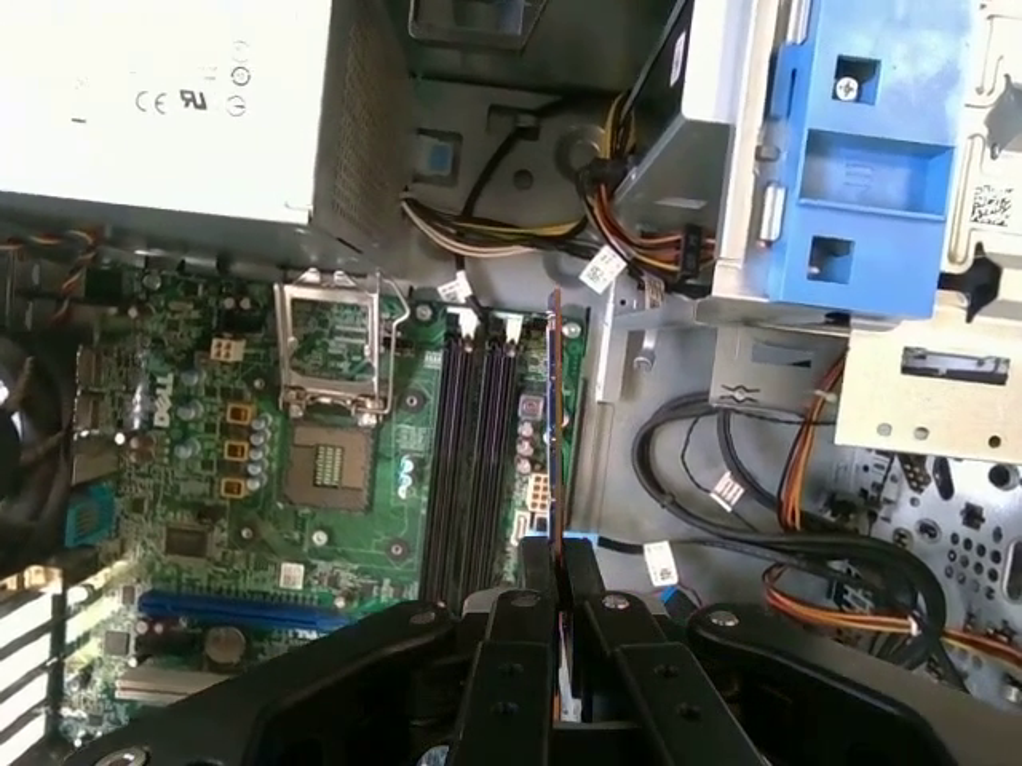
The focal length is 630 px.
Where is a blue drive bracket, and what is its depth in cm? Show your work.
Position in the image: (867, 96)
Edges: (781, 138), (954, 162)
Span in the image = √((954 − 781)² + (162 − 138)²) = 175 px
Real span ≈ 4.2 cm
Distance = focal length × real span ÷ span in the image = 630 × 4.2 ÷ 175 = 15.1 cm
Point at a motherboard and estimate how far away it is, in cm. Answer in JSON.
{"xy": [278, 519], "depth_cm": 31.1}
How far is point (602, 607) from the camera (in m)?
0.119
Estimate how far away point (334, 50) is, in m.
0.164
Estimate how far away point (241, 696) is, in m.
0.086
